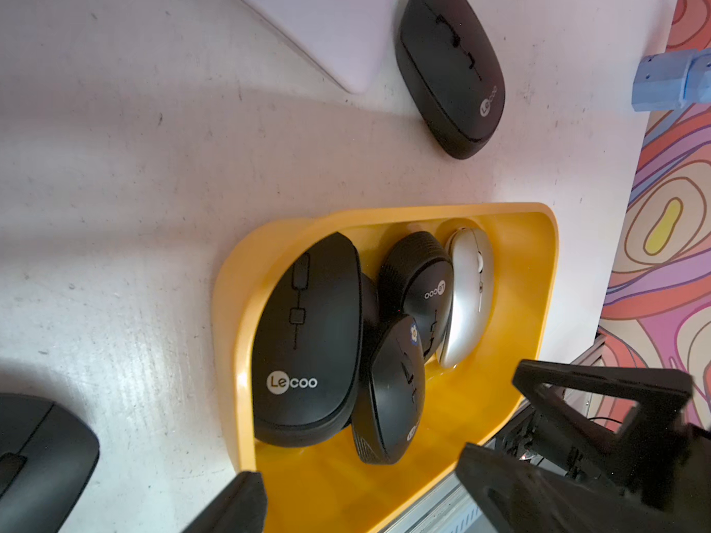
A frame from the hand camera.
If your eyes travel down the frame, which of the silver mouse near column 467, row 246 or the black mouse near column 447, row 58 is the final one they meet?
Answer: the silver mouse
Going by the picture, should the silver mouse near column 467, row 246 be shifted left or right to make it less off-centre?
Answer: left
